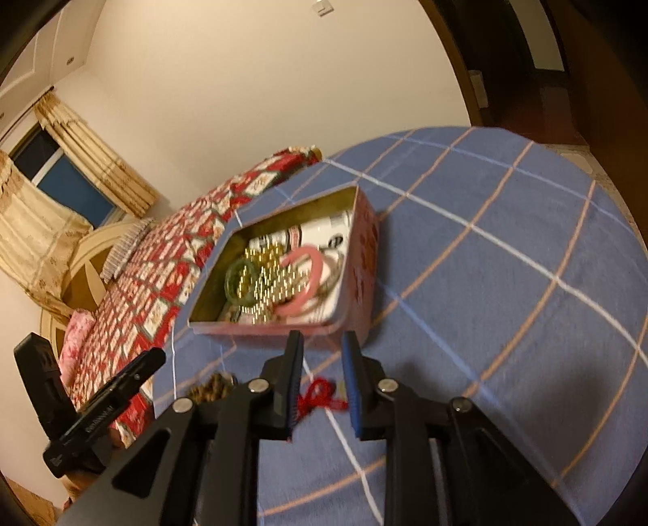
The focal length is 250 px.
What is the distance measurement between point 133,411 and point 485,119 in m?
2.187

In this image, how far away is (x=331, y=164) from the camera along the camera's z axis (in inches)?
14.91

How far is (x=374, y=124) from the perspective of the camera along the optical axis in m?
1.201

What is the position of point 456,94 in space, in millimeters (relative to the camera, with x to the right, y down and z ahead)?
(709, -919, 852)

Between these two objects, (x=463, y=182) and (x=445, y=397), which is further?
(x=463, y=182)

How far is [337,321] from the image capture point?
0.155m

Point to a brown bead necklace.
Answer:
(208, 388)

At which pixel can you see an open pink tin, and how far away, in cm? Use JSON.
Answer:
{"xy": [363, 259], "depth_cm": 19.7}

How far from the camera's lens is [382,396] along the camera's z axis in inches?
2.89

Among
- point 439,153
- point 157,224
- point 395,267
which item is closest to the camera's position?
point 395,267

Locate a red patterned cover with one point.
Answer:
(162, 267)

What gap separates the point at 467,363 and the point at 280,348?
15.8 centimetres

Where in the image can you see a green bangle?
(238, 282)

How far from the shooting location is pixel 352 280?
0.571ft

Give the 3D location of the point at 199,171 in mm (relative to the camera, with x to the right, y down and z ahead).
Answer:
(-1113, -992, 2008)

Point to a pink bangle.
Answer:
(301,284)

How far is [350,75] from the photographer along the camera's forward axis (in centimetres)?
97.5

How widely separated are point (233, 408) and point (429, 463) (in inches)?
2.31

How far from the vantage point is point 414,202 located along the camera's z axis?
23.5cm

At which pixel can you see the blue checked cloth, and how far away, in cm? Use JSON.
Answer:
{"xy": [506, 251], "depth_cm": 14.9}

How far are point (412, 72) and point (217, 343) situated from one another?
1367 mm

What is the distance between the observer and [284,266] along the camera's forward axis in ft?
0.884

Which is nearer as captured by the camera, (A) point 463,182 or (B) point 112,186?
(A) point 463,182
